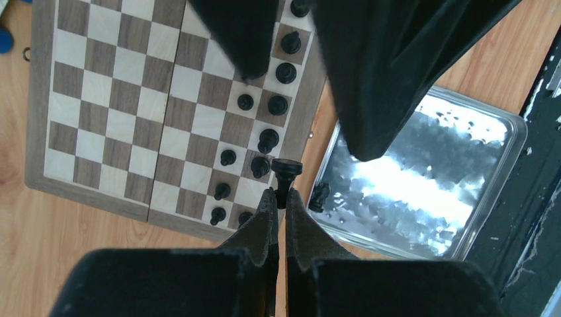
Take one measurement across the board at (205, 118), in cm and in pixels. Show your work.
Actual size: about 29.1 cm
Opposite edges: (30, 110), (311, 123)
Apparent size = sqrt((311 - 30)^2 + (123 - 110)^2) = 281 px
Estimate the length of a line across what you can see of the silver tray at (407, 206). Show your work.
Actual size: about 19.2 cm
Opposite edges: (384, 254), (446, 90)
Apparent size = sqrt((446 - 384)^2 + (254 - 90)^2) = 175 px
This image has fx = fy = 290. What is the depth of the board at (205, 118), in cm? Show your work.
Distance from the camera = focal length * actual size / apparent size = 290 * 29.1 / 281 = 30.0 cm
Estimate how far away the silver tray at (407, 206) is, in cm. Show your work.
Distance from the camera = focal length * actual size / apparent size = 290 * 19.2 / 175 = 31.8 cm
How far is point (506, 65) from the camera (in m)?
0.28
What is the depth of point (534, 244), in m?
0.32
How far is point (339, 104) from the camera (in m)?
0.07
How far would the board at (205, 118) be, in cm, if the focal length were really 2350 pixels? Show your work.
Distance from the camera = focal length * actual size / apparent size = 2350 * 29.1 / 281 = 243.4 cm
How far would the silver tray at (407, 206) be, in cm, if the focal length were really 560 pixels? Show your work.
Distance from the camera = focal length * actual size / apparent size = 560 * 19.2 / 175 = 61.4 cm
